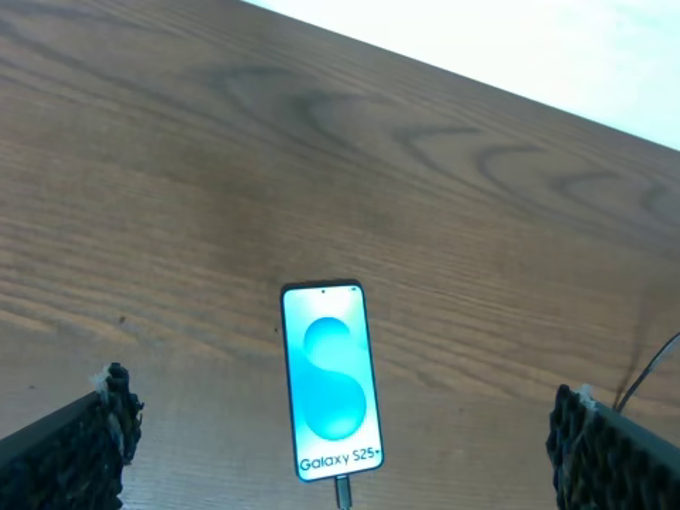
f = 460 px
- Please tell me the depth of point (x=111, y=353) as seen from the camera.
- 14.0 inches
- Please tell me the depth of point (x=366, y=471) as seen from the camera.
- 15.1 inches
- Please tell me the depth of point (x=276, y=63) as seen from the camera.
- 18.3 inches
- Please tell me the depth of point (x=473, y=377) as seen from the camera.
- 17.3 inches
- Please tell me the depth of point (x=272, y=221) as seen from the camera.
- 16.6 inches
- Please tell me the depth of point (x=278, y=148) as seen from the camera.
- 17.4 inches
